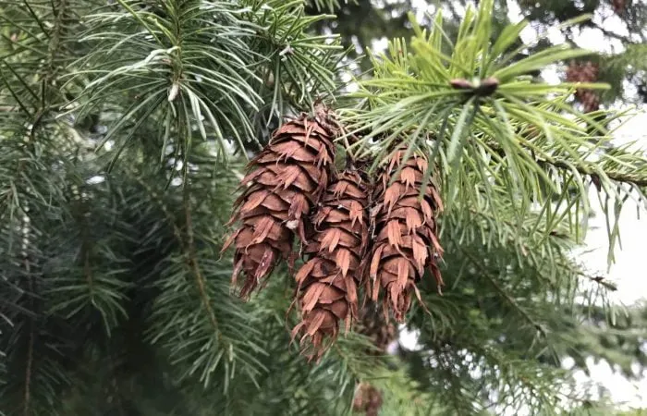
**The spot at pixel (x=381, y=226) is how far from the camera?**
34.8 centimeters

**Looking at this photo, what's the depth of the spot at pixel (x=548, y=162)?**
38.4 centimeters

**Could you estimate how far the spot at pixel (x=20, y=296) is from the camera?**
50.1 centimeters

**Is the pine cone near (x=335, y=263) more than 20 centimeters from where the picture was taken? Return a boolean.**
True

